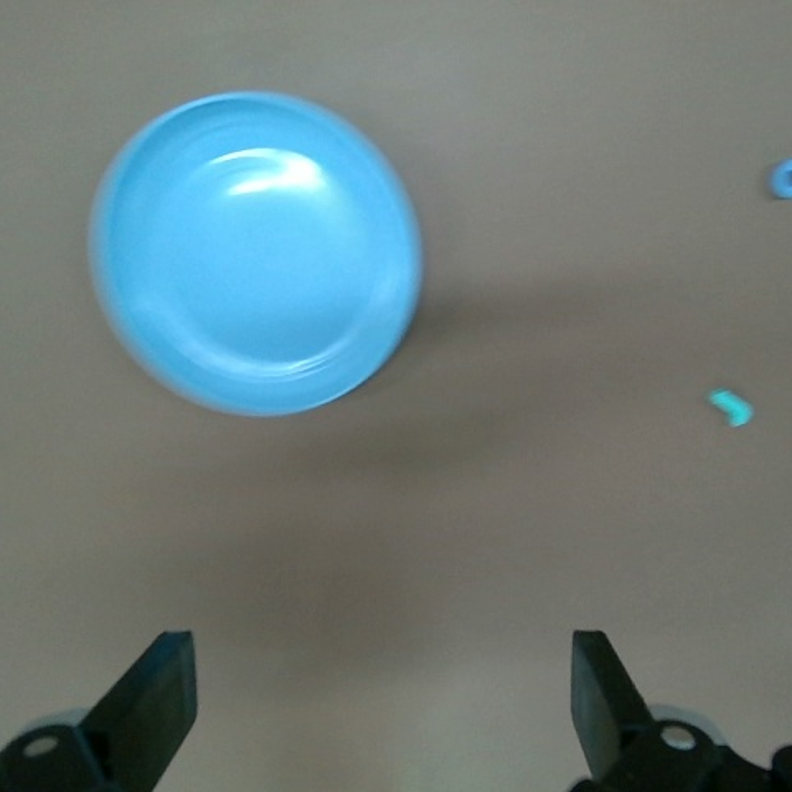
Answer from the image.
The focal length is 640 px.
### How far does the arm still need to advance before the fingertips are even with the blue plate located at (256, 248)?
Something like 26 cm.

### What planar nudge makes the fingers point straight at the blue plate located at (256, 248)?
Go 10 cm left and 14 cm up.

